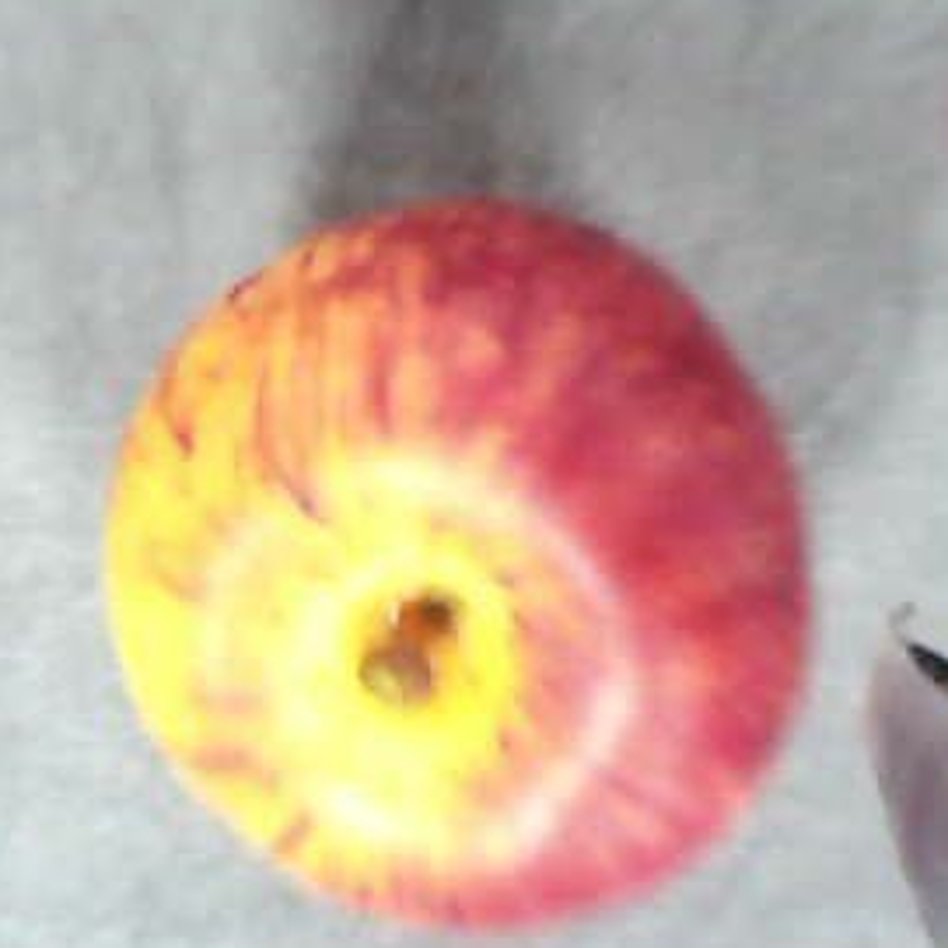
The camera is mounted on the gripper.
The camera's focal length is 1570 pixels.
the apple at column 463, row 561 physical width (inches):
2.7
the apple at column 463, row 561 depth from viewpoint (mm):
147
